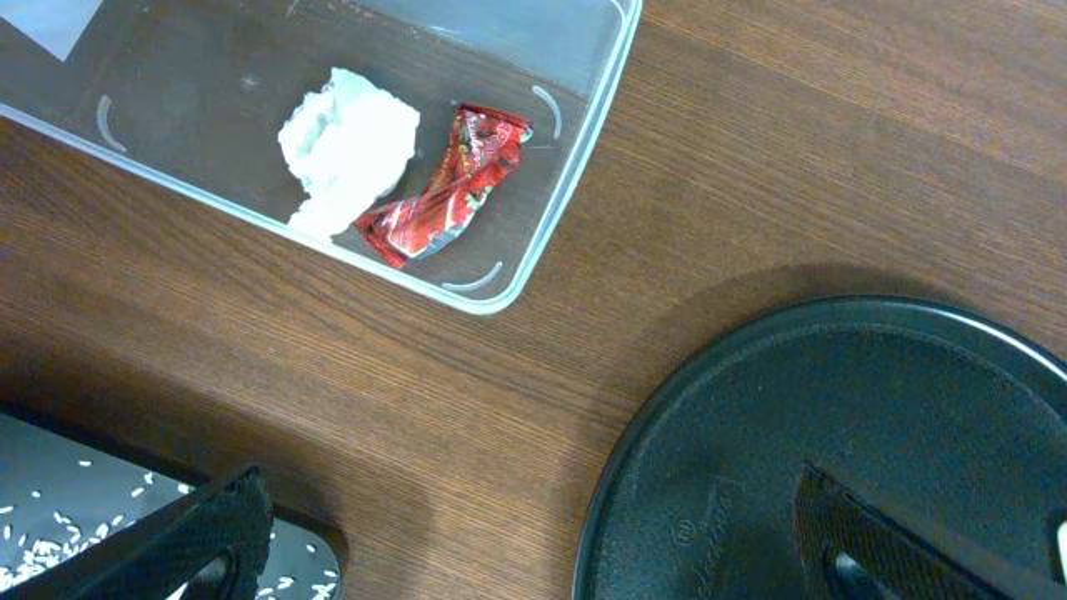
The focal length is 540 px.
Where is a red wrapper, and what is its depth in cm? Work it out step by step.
Location: (409, 227)
Edge pixels: (382, 256), (510, 115)
Size in the image = √((510 − 382)² + (256 − 115)²) = 190 px
Physical size ≈ 11.1 cm
Distance = focal length × physical size ÷ size in the image = 540 × 11.1 ÷ 190 = 31.5 cm
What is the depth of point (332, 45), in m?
0.350
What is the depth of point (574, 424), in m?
0.318
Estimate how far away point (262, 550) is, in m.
0.094
